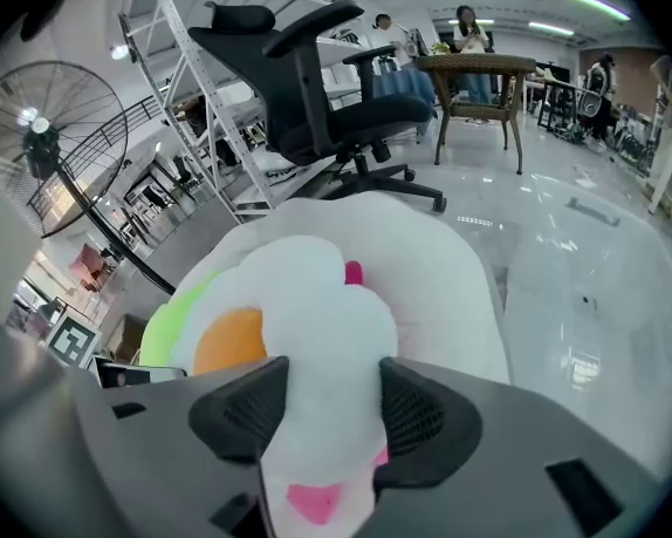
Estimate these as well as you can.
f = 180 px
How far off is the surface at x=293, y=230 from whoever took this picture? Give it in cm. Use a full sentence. The surface at x=293, y=230 has a depth from the camera of 46 centimetres.
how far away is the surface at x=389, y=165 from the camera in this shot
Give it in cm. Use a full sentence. The surface at x=389, y=165 appears at a camera distance of 115 centimetres.
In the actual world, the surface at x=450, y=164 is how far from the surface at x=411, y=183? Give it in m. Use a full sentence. A string stretched from the surface at x=450, y=164 to the surface at x=411, y=183 would measure 0.61 metres.
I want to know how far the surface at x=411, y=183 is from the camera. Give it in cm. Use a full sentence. From where the picture was taken, the surface at x=411, y=183 is about 67 centimetres away.
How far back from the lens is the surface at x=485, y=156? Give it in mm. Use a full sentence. The z-distance from the camera to the surface at x=485, y=156 is 927 millimetres.
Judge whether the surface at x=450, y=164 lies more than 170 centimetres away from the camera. No.
